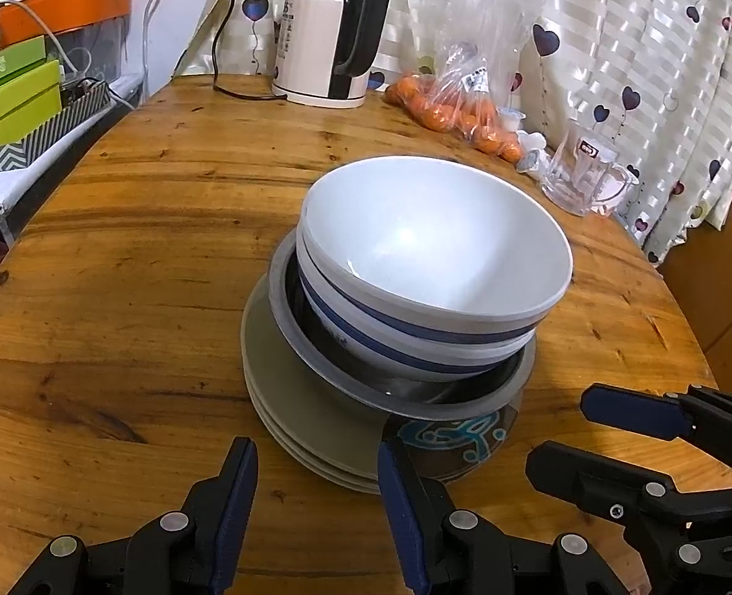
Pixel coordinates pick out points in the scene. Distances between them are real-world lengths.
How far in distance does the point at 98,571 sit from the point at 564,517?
228 millimetres

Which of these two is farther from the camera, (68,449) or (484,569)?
(68,449)

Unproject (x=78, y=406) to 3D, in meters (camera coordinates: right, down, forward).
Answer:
(-0.149, 0.053, 0.150)

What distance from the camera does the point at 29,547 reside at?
0.303 feet

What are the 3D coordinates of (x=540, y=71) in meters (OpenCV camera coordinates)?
(0.362, -0.462, 0.610)

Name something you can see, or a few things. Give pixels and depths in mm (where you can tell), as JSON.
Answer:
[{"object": "round wooden table", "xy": [144, 283], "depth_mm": 215}, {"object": "kettle", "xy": [336, 30], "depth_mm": 422}, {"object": "glass mug", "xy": [586, 172]}]

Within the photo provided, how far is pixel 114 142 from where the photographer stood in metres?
0.34

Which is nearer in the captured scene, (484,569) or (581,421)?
(484,569)

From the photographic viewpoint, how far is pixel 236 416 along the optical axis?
173 millimetres

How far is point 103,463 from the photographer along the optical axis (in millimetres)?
136

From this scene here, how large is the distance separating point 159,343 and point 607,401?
0.24 metres

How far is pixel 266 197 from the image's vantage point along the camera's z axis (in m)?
0.30

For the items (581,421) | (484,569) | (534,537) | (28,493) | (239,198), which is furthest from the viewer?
(239,198)

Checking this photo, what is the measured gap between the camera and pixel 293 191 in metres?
0.32

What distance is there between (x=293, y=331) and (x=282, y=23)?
0.52 metres

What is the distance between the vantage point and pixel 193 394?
0.17 m

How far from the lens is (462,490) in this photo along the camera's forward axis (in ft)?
0.58

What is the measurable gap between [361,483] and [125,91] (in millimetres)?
709
